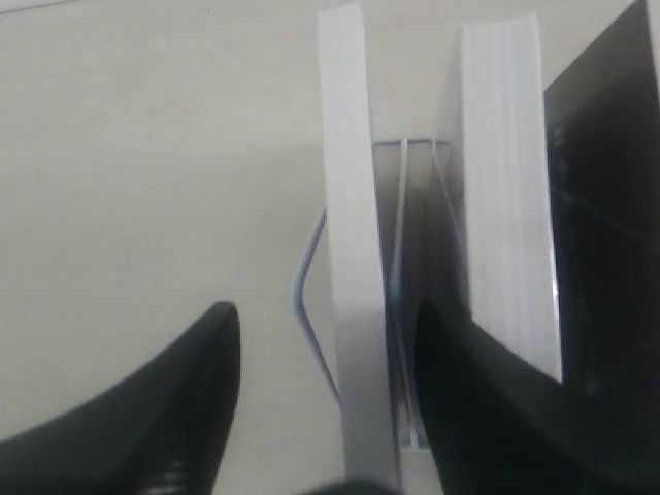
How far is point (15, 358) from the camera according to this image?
362 mm

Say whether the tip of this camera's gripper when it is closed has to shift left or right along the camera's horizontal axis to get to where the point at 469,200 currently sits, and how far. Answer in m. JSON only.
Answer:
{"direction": "right", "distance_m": 0.029}

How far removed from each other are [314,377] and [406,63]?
0.21m

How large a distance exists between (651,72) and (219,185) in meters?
0.28

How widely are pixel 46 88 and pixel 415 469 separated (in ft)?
1.22

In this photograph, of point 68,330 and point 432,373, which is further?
point 68,330

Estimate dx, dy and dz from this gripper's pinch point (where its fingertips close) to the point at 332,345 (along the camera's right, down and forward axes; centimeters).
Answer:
(0.1, 4.6, 20.5)

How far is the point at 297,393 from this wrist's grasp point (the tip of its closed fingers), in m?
0.22

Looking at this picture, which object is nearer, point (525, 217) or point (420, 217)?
point (525, 217)

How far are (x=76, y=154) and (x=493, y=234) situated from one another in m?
0.35

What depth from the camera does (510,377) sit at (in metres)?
0.08

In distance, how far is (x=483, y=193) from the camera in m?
0.11

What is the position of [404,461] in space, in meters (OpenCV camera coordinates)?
(0.046, 0.142, 0.307)

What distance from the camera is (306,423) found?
1.053 ft

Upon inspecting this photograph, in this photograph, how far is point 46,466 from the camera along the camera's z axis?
5.3 cm

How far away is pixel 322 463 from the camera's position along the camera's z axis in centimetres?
31.6

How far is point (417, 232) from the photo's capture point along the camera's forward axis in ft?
1.07

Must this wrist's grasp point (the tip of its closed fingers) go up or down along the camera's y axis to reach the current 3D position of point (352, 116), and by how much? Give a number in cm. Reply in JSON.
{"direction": "up", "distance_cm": 5.4}

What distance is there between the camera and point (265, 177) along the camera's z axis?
0.35 m

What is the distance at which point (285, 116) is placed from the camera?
1.153 feet

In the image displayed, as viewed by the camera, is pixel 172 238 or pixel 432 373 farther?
pixel 172 238

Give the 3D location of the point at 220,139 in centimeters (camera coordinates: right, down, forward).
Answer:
(-7.6, -6.0, 35.8)

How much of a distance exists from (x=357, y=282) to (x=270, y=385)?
251 mm

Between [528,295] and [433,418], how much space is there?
0.03 m

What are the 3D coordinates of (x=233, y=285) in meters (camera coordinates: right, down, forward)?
(-0.064, 0.041, 0.341)
